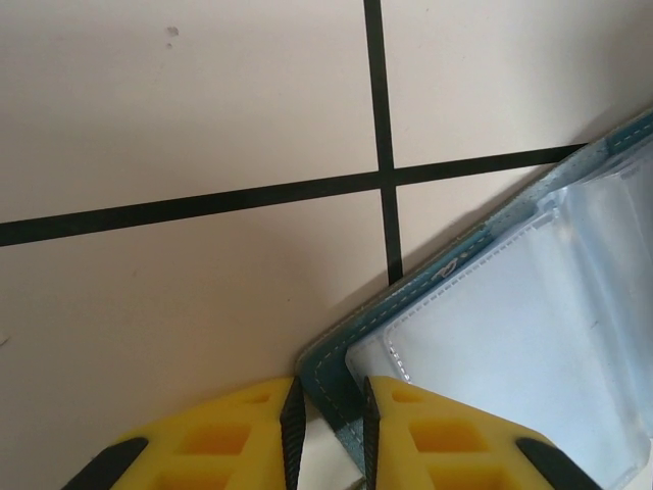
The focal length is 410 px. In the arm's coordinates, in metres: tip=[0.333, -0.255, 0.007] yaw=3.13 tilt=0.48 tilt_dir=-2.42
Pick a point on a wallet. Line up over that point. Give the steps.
Wallet: pixel (524, 322)
Going straight down, the gripper lands at: (330, 394)
Error right in the picture ≈ 0.055 m
Error up in the picture ≈ 0.012 m
Picture right, in the arm's axes = (cos(yaw), sin(yaw)) = (cos(3.13), sin(3.13)) = (-1.000, 0.012)
Picture up, in the arm's axes = (-sin(yaw), cos(yaw)) = (-0.012, -1.000)
Move = error right × picture right + error up × picture up = 0.055 × (-1.000, 0.012) + 0.012 × (-0.012, -1.000) = (-0.055, -0.011) m
Target = tip + move = (0.333, -0.255) + (-0.055, -0.011) = (0.278, -0.266) m
Distance to move = √((-0.055)² + (-0.011)²) = 0.056 m
Lined up already (within 0.02 m)? 0.056 ≥ 0.02, so no
